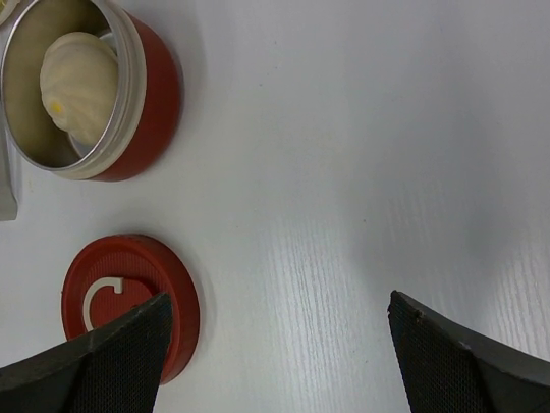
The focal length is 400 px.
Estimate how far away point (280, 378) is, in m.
0.253
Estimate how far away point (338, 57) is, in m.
0.227
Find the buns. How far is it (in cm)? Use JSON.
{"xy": [76, 71], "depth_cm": 21.7}
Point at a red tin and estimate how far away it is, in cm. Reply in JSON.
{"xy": [158, 98], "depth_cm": 24.6}
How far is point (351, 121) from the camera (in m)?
0.226
